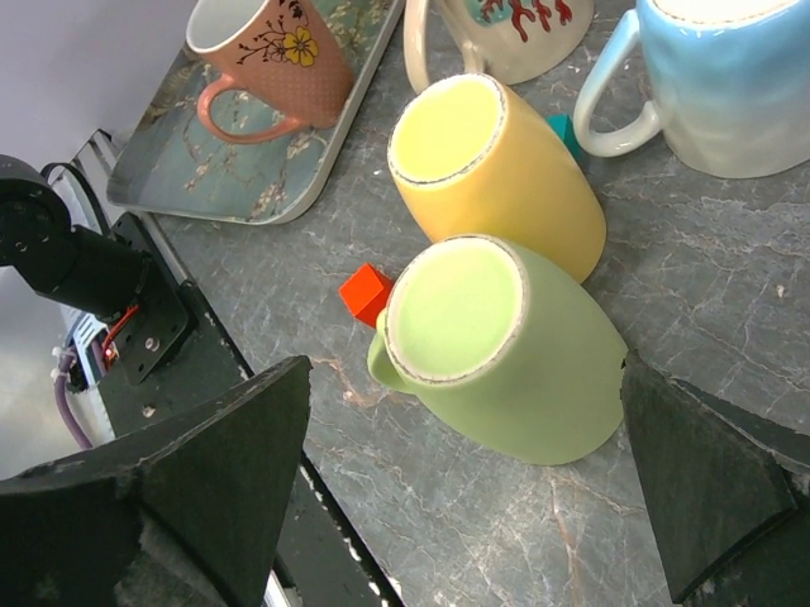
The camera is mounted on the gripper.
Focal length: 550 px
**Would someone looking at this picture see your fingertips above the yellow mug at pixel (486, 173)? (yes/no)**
no

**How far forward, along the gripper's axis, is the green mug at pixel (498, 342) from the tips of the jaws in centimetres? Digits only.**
2.0

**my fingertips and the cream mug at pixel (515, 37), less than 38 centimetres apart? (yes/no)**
yes

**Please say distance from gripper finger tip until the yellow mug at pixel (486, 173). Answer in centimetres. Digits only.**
9.2

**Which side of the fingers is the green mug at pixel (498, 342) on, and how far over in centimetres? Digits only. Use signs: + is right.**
1.0

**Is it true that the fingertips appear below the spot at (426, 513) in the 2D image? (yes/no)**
no

